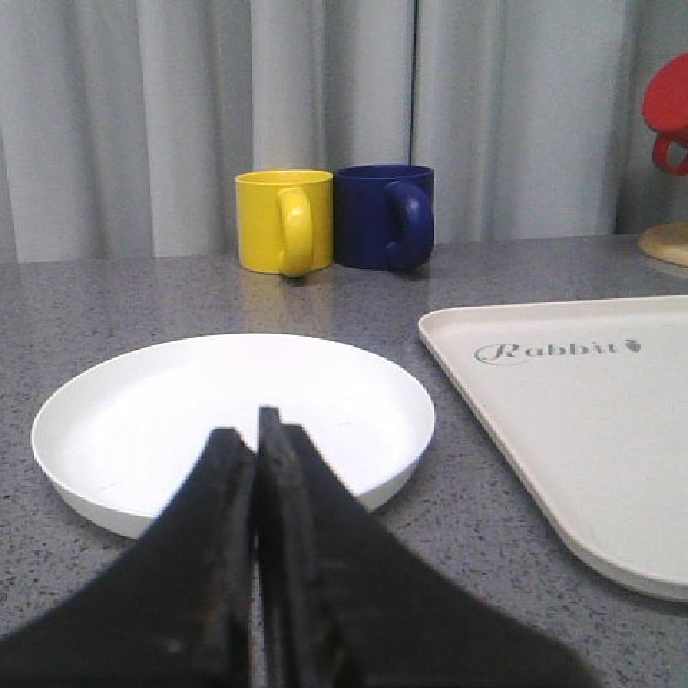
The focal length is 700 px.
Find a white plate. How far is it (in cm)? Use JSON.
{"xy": [139, 416], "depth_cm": 36.8}
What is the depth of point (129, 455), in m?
0.332
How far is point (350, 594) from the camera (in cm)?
6.9
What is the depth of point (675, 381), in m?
0.373
